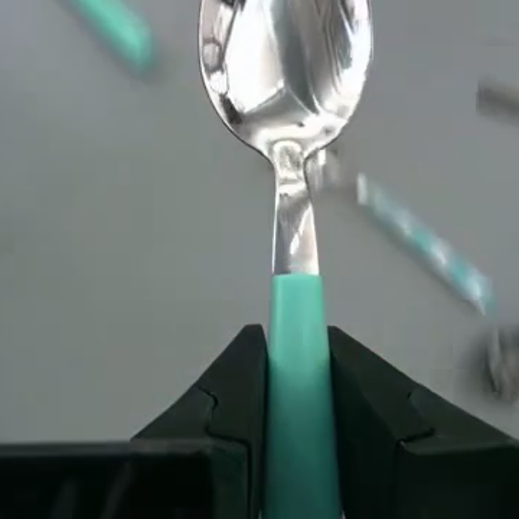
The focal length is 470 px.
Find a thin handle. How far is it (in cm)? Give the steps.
Location: (433, 250)
Endpoints: (358, 183), (494, 306)
Apparent span = √((494 - 358)² + (306 - 183)²) = 183 px
Actual span ≈ 13.9 cm
Depth = focal length × actual span / apparent span = 470 × 13.9 / 183 = 35.7 cm
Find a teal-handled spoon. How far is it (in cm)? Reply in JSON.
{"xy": [284, 48], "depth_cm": 11.3}
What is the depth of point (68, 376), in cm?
28.6
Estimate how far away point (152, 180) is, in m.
0.305
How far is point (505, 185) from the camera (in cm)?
35.8
